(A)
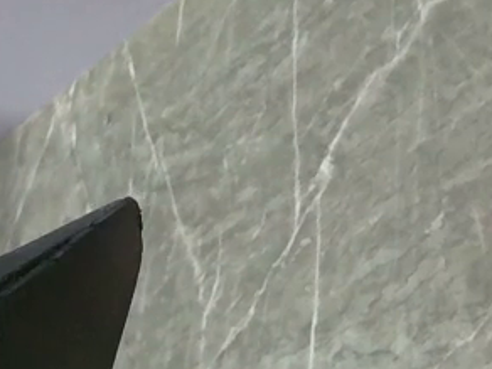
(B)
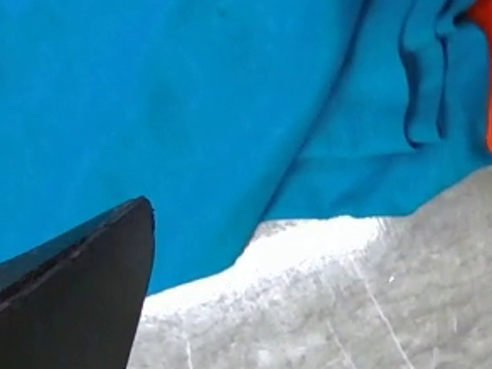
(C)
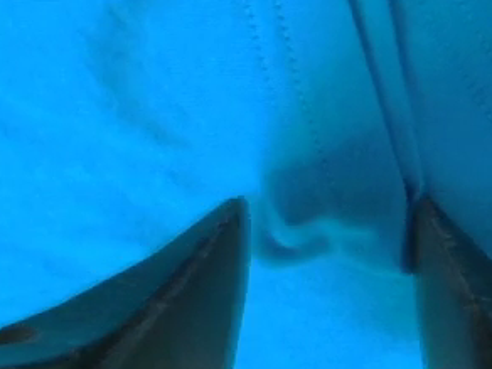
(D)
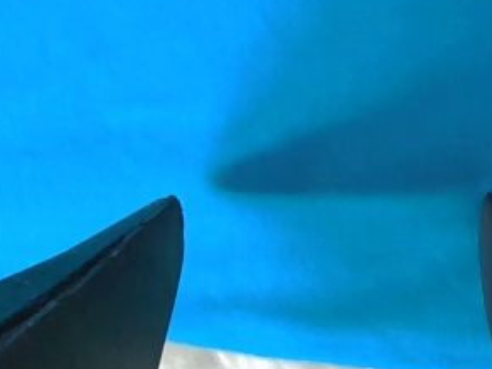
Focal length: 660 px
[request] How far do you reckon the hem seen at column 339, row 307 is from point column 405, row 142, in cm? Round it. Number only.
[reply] 5
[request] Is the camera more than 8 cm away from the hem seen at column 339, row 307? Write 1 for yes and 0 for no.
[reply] 1
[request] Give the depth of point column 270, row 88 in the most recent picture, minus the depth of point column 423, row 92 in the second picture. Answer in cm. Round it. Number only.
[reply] -7
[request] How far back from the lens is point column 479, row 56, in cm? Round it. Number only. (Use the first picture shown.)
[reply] 42
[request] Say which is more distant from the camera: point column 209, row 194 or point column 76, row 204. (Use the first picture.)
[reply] point column 76, row 204
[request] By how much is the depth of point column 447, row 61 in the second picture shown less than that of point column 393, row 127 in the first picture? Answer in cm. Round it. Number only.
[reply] 23
